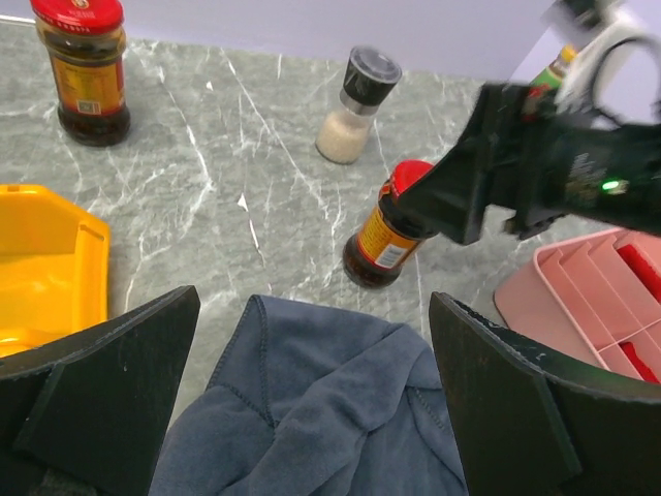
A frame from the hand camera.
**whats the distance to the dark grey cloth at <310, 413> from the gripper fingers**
approx. 17.3cm

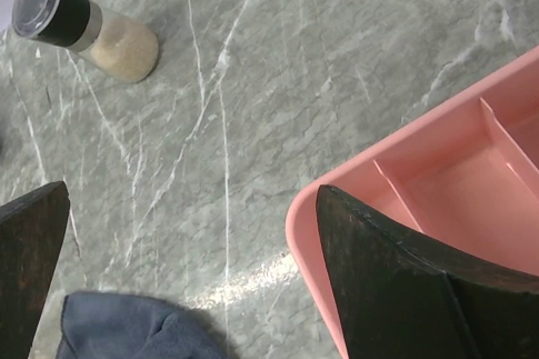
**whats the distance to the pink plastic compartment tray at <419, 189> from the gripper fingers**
approx. 20.2cm

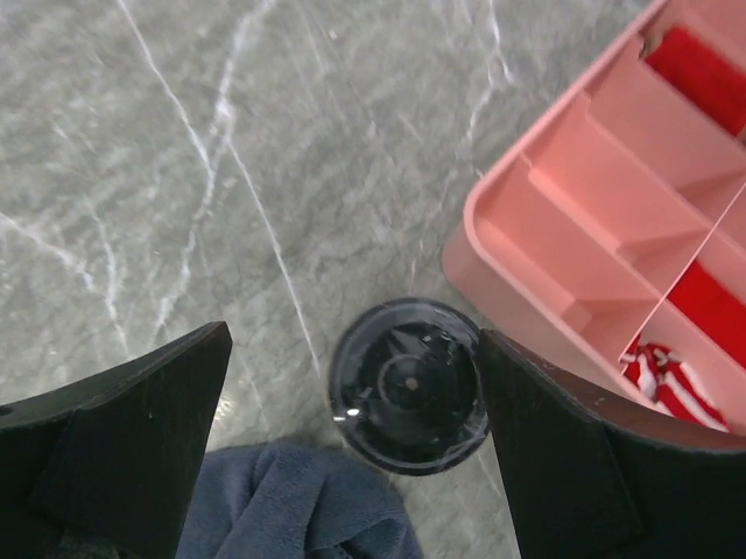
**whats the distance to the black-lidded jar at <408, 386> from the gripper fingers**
approx. 2.8cm

